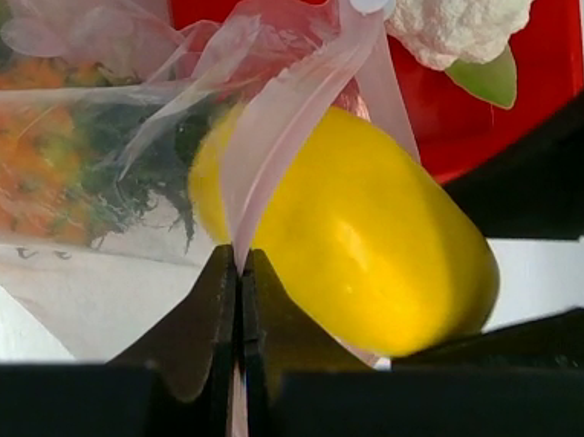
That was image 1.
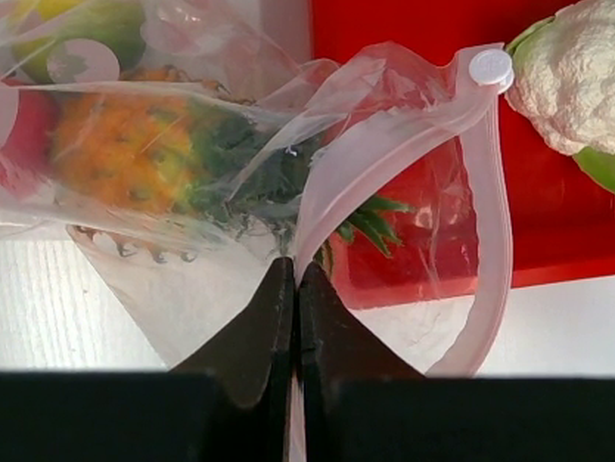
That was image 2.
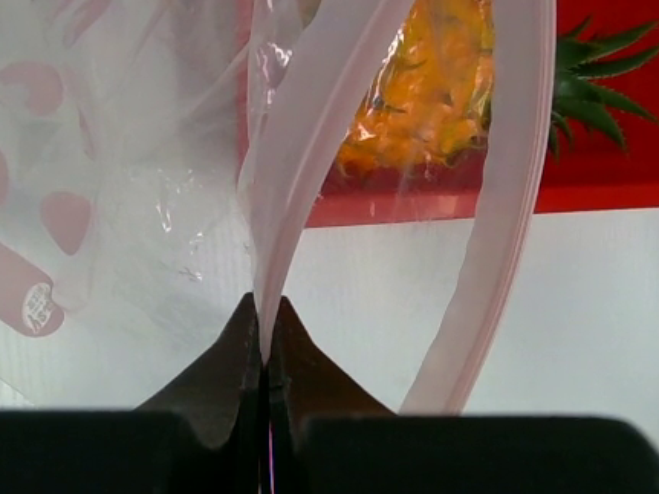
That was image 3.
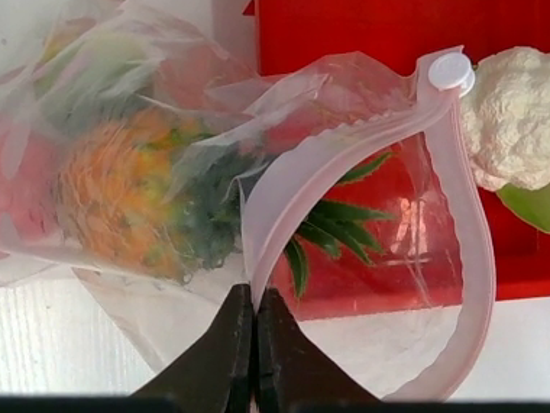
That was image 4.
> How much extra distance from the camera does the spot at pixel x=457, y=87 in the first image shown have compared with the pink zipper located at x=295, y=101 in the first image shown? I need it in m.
0.321
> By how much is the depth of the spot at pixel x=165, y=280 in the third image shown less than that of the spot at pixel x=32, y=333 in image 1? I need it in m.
0.072
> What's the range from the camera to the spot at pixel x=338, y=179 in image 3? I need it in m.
0.263
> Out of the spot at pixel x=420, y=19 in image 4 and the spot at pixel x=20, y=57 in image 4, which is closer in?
spot at pixel x=20, y=57 in image 4
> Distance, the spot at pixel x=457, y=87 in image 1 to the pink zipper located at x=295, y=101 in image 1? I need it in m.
0.354
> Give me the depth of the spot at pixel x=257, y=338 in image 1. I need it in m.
0.090
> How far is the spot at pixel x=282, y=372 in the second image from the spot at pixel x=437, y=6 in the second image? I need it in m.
0.390
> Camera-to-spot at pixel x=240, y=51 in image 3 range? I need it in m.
0.280
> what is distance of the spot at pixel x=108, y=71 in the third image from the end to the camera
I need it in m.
0.315
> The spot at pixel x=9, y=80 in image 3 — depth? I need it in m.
0.263
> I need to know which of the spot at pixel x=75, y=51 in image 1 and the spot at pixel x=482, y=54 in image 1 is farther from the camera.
spot at pixel x=482, y=54 in image 1
